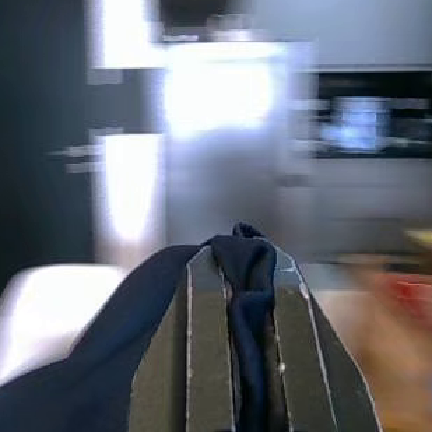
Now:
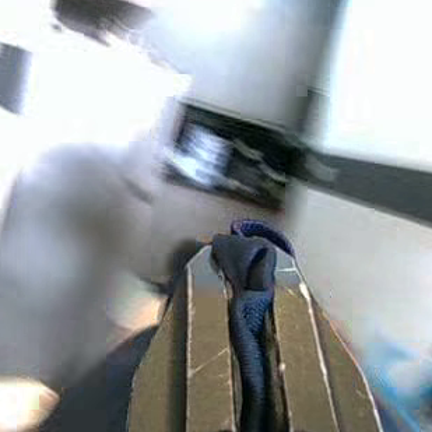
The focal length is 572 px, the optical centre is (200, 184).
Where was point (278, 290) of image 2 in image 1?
on the gripper
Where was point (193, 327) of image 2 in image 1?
on the gripper
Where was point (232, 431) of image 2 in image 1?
on the gripper
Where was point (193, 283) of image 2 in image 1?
on the gripper
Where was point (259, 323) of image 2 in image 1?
on the gripper
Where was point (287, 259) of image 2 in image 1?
on the gripper
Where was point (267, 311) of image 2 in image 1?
on the gripper
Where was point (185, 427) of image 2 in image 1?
on the gripper
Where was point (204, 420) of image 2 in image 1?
on the gripper
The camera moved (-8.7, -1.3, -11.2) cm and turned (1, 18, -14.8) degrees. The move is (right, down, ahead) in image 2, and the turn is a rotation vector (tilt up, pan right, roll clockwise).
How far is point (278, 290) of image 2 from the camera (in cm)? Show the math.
Match in image 1: it moves with the camera, so can't triangulate
Depth ≈ 8.7 cm
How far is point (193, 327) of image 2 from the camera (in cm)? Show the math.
Match in image 1: it moves with the camera, so can't triangulate
Depth ≈ 7.8 cm
